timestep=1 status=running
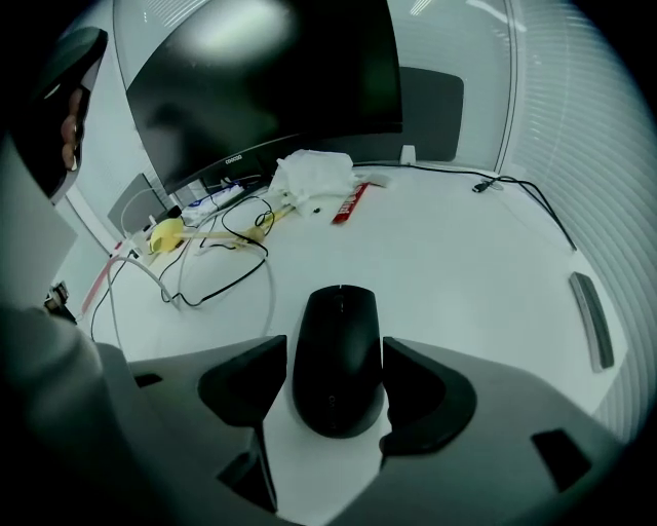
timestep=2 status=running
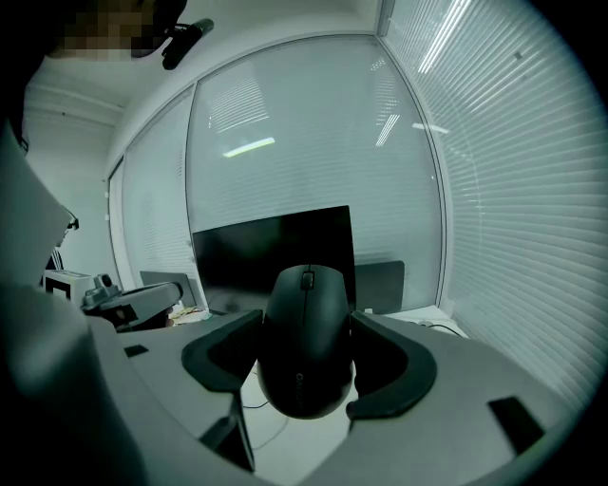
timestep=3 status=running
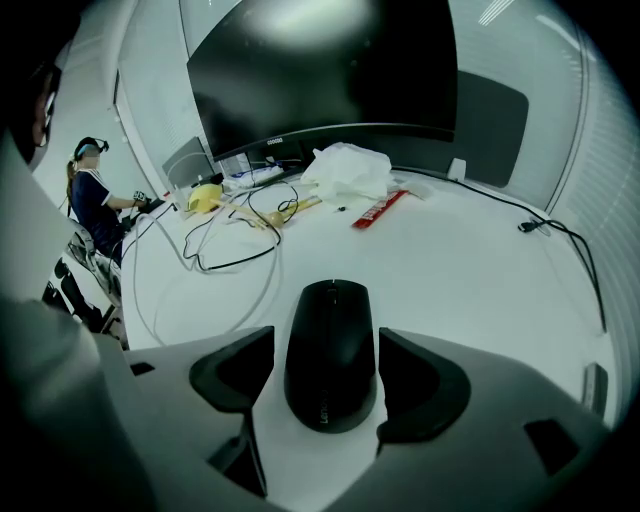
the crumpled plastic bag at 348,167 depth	23 centimetres
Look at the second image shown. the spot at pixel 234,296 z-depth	49 centimetres
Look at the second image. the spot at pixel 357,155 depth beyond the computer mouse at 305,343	40 centimetres
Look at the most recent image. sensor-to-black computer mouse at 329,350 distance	9 centimetres
